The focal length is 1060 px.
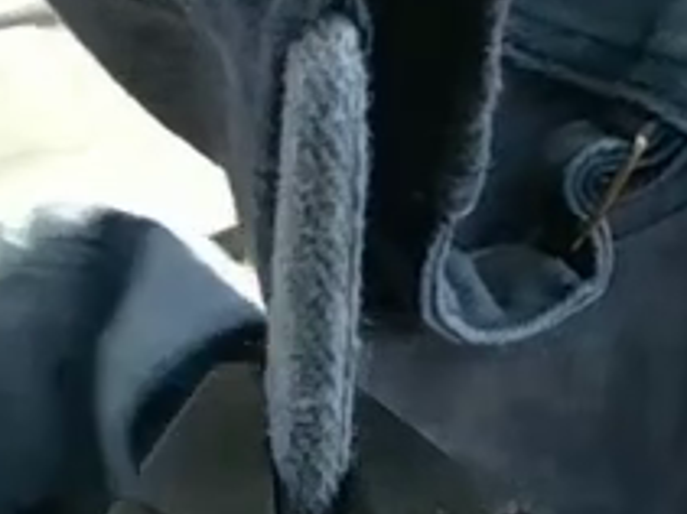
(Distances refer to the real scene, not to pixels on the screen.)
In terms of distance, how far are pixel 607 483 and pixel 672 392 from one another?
0.78 inches

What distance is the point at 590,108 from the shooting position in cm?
17.6

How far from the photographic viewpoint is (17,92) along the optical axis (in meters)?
2.139

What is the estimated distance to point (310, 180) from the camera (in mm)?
81

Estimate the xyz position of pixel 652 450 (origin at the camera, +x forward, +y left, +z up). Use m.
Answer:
(0.197, -0.054, -0.034)

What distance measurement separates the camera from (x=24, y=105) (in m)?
2.113

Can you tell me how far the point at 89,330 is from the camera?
0.385 meters

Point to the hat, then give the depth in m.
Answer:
[314,261], 0.082 m

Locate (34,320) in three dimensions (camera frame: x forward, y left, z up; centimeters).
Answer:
(37.5, 11.4, -2.3)

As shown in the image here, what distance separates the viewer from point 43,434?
0.360 metres

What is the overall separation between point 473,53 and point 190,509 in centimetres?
5.4

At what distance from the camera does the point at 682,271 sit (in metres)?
0.190

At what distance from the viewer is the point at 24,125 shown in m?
2.067
